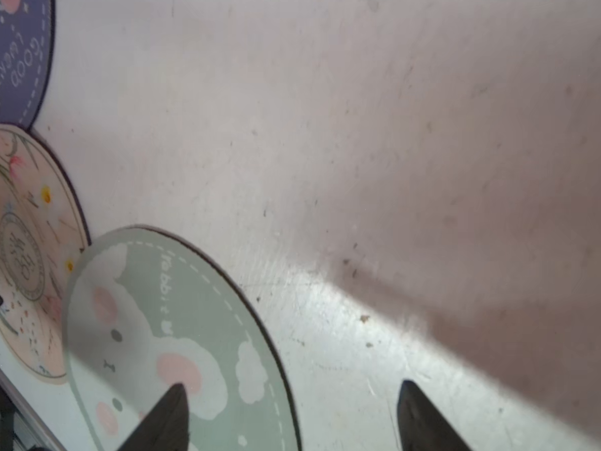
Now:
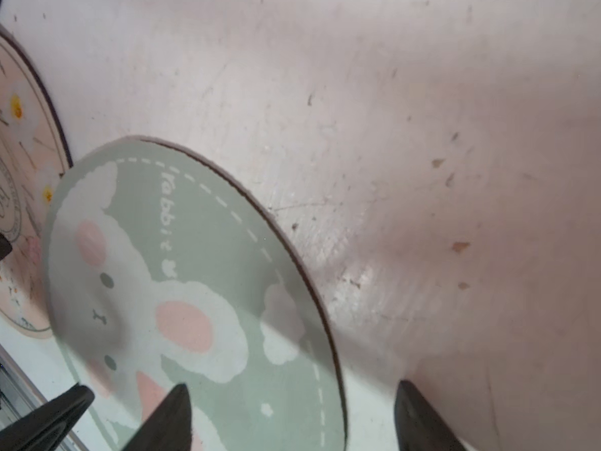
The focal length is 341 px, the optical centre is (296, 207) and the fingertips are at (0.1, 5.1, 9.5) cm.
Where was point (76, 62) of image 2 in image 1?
[97, 166]
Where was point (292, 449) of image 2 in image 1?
out of view
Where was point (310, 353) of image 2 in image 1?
[272, 394]
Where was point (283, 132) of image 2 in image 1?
[248, 232]
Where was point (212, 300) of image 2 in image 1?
[200, 353]
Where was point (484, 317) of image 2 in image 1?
[383, 367]
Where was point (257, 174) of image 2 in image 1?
[231, 260]
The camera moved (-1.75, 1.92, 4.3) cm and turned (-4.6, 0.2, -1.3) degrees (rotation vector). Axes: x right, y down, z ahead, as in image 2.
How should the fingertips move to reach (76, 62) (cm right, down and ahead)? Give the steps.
Match in image 1: (97, 166)
Lens distortion: small, but non-square pixels can throw off triangulation
Depth by eye ≈ 14.9 cm
Right of the camera ≈ -9.6 cm
Down from the camera ≈ -5.9 cm
Offset = (right, down, depth) - fingertips = (-9.6, -5.9, 14.9) - (0.1, 5.1, 9.5) = (-9.7, -11.0, 5.4) cm
Between the fingers? no
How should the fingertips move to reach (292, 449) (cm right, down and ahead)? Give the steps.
Match in image 1: out of view, so can't triangulate
Depth by eye ≈ 12.7 cm
Right of the camera ≈ -0.2 cm
Down from the camera ≈ 8.4 cm
Offset = (right, down, depth) - fingertips = (-0.2, 8.4, 12.7) - (0.1, 5.1, 9.5) = (-0.3, 3.3, 3.2) cm
Between the fingers? no
